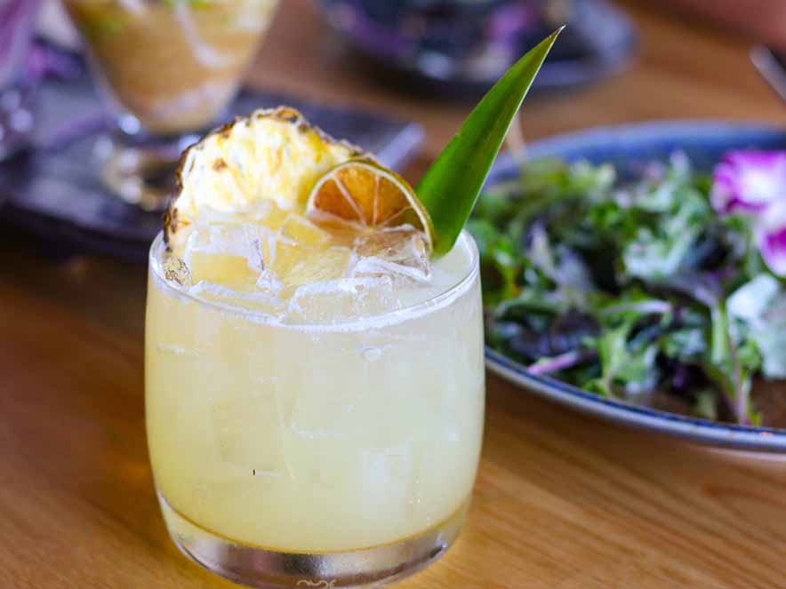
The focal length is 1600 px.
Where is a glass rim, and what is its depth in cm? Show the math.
Pixel: (337, 325)
Endpoints: (156, 285), (462, 293)
Size in pixels = √((462 − 156)² + (293 − 285)²) = 306 px
Physical size ≈ 8.0 cm
Distance = focal length × physical size / size in pixels = 1600 × 8.0 / 306 = 41.8 cm
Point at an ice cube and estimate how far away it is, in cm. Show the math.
Pixel: (342, 299)
Endpoints: (289, 306), (394, 293)
Size in pixels = √((394 − 289)² + (306 − 293)²) = 106 px
Physical size ≈ 2.7 cm
Distance = focal length × physical size / size in pixels = 1600 × 2.7 / 106 = 40.8 cm
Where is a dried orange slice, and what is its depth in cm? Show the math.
Pixel: (367, 199)
Endpoints: (314, 186), (428, 213)
Size in pixels = √((428 − 314)² + (213 − 186)²) = 117 px
Physical size ≈ 3.3 cm
Distance = focal length × physical size / size in pixels = 1600 × 3.3 / 117 = 45.1 cm
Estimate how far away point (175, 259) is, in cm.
42.4
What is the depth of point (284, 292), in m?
0.416
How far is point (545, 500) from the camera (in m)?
0.491
